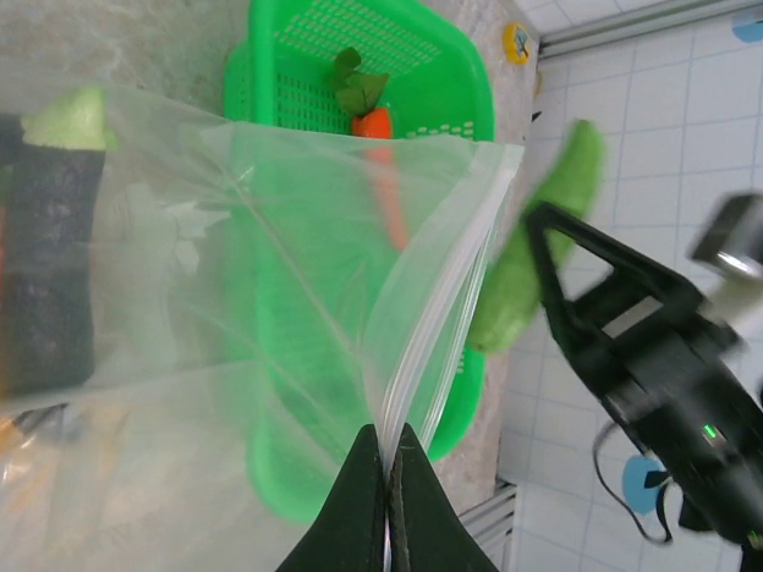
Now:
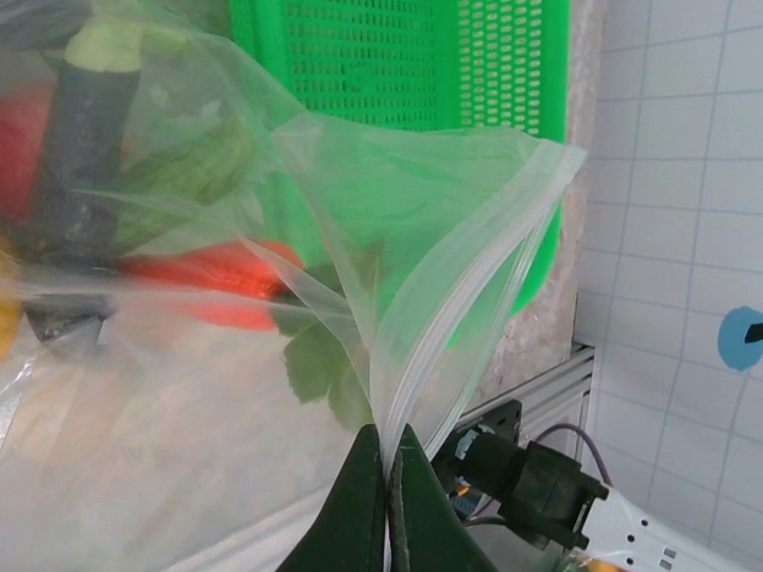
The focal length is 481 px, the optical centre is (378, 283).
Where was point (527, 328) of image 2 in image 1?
[455, 465]
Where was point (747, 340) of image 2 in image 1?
[646, 485]
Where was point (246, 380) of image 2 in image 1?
[193, 512]
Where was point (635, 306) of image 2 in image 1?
[551, 447]
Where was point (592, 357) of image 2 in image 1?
[514, 495]
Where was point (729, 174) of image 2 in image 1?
hidden
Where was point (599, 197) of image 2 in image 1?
[520, 345]
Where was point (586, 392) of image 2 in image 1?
[508, 531]
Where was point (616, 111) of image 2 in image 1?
hidden
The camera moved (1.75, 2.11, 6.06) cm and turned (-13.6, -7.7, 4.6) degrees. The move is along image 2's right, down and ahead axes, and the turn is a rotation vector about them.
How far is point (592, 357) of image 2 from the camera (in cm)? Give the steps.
Match in image 1: (514, 495)
Lens distortion: small
With the camera's turn undone = (514, 495) rotated by (13.6, 7.7, -4.6) degrees = (587, 363)
Parallax in y = 363 - 357 = 6 px, too small to triangulate
Depth ≈ 74.8 cm
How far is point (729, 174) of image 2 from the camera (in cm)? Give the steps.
Match in image 1: hidden, so can't triangulate
Depth ≈ 58.4 cm
